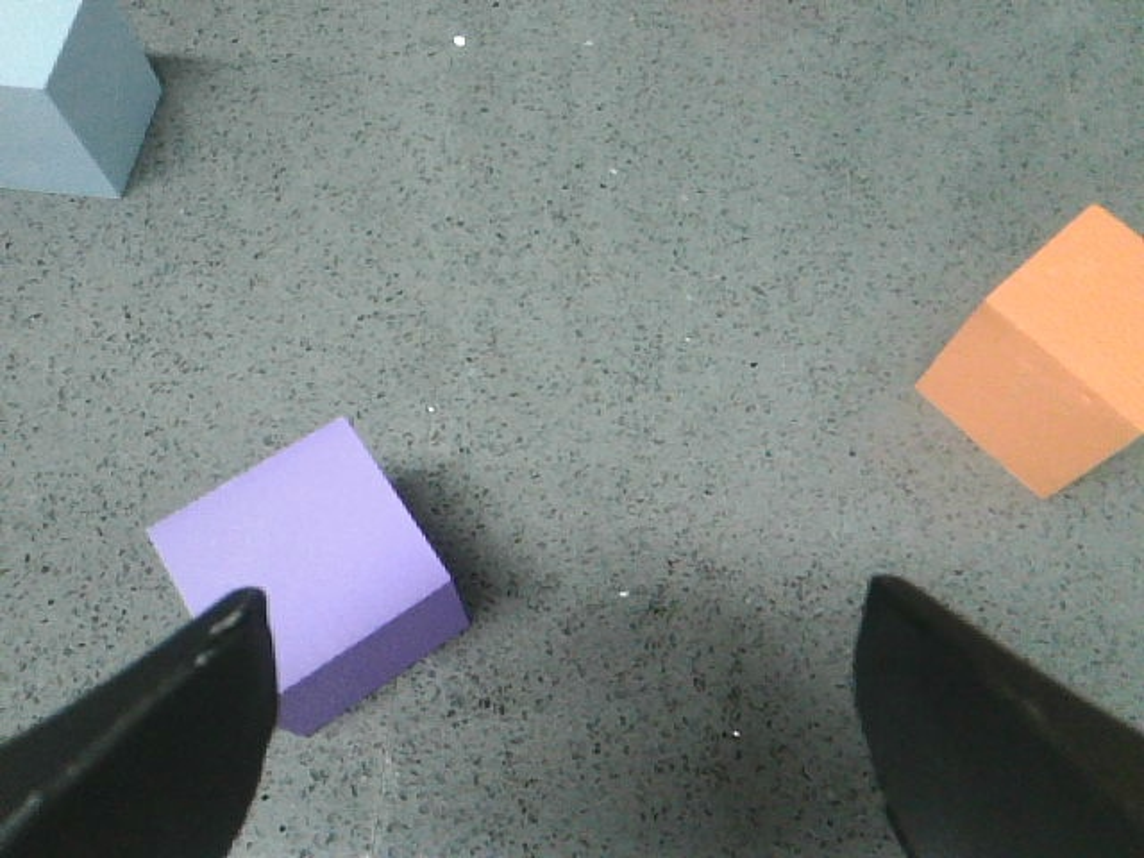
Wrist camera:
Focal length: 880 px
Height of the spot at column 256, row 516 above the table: 2.3 inches
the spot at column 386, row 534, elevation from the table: 2.3 inches
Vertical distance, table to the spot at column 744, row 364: 0.0 inches
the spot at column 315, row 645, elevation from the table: 2.3 inches
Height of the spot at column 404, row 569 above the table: 2.3 inches
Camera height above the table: 11.5 inches
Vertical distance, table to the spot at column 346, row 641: 2.3 inches
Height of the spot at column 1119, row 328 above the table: 2.4 inches
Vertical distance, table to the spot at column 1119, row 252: 2.4 inches
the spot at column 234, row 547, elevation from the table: 2.3 inches
